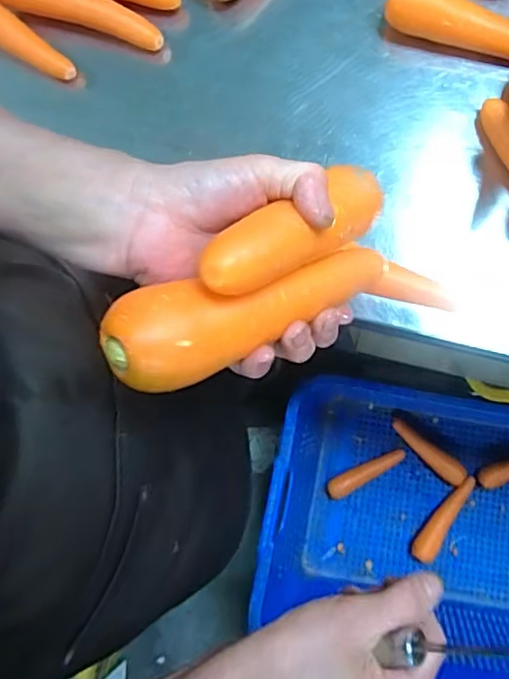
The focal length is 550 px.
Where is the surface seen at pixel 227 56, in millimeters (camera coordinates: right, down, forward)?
(-26, -295, 536)

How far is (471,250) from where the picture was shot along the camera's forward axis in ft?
1.531

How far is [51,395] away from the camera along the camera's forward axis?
0.363 m

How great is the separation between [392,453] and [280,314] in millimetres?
965

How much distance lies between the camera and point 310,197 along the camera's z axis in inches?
10.60

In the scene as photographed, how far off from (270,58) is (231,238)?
363 mm

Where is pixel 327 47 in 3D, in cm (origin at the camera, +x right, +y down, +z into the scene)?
(7.3, -29.6, 50.4)

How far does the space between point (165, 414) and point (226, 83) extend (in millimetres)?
321

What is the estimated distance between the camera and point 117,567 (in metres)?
0.432

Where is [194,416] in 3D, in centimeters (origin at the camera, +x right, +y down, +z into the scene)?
(-4.1, 5.2, 49.6)

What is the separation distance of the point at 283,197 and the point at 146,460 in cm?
23.0

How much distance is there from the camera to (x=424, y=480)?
1.158m

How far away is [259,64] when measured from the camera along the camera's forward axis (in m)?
0.525

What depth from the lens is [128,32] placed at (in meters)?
0.532

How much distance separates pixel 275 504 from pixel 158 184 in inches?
30.16

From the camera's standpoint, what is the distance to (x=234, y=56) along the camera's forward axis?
534 millimetres

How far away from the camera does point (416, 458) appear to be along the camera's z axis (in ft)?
3.838
